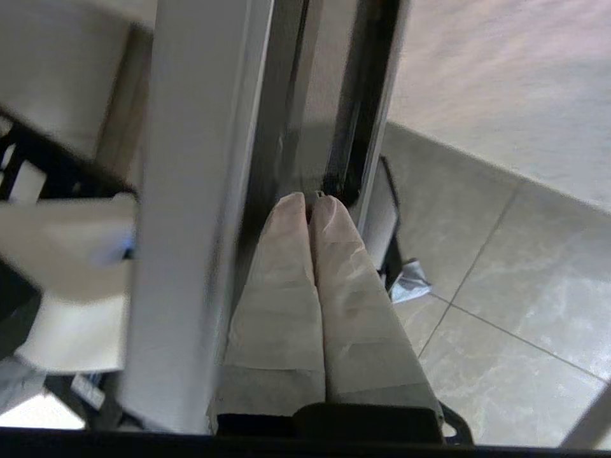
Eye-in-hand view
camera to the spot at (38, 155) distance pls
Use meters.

~0.460 m.

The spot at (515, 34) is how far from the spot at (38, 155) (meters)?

~0.493 m.

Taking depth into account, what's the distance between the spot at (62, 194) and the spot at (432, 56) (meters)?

~0.414 m.

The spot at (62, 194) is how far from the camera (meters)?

~0.459 m.

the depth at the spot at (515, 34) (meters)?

~0.314 m.

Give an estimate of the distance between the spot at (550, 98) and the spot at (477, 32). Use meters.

~0.072 m.

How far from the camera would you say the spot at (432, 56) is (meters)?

~0.330 m.

